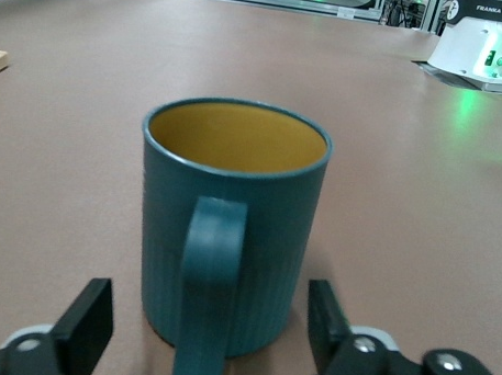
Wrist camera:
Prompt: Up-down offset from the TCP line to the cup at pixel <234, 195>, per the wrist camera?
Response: I'd say 4 centimeters up.

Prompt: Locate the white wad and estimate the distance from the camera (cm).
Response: I can't tell, because I don't see any white wad.

